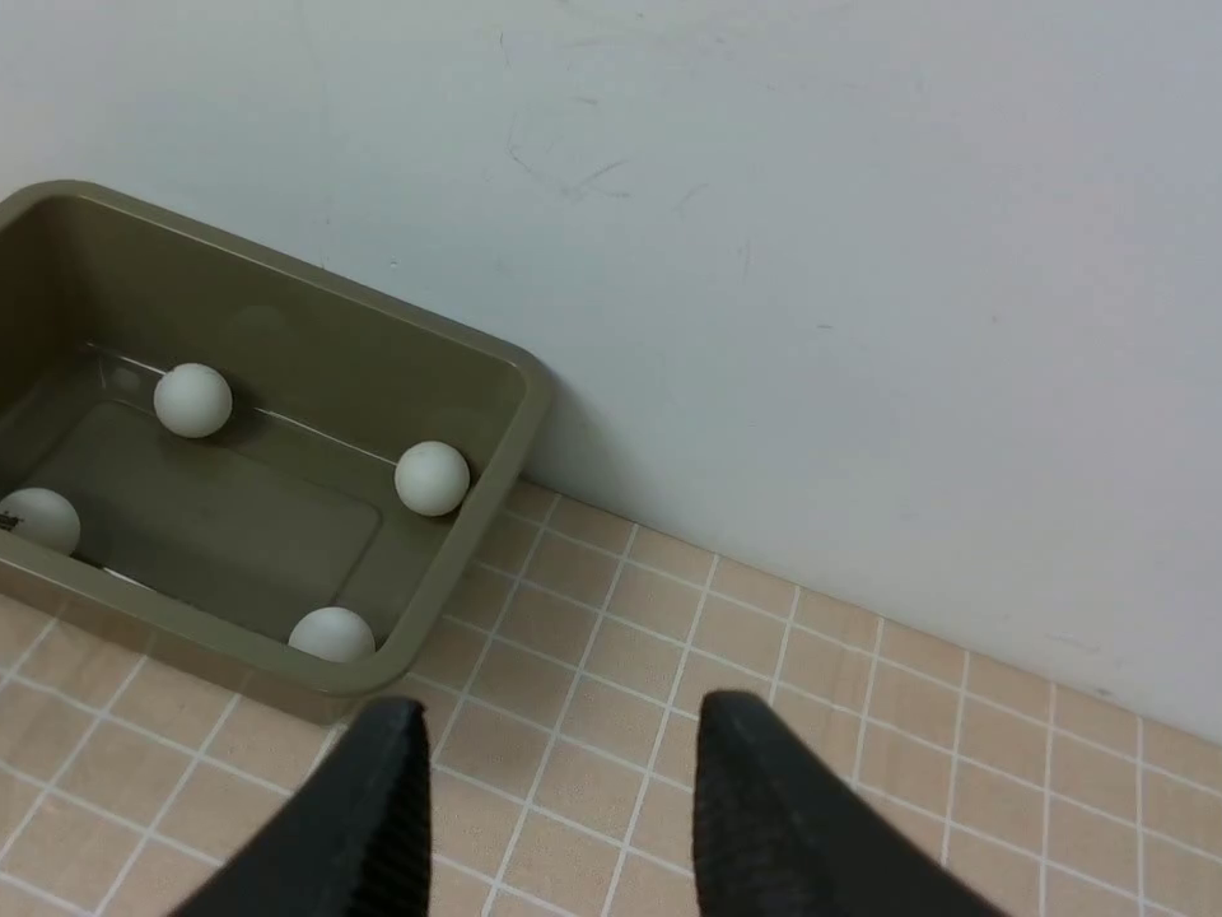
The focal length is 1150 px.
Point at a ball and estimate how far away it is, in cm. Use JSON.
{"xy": [194, 392], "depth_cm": 61.6}
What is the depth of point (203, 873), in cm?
48.6
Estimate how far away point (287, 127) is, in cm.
56.4
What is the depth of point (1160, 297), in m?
0.475
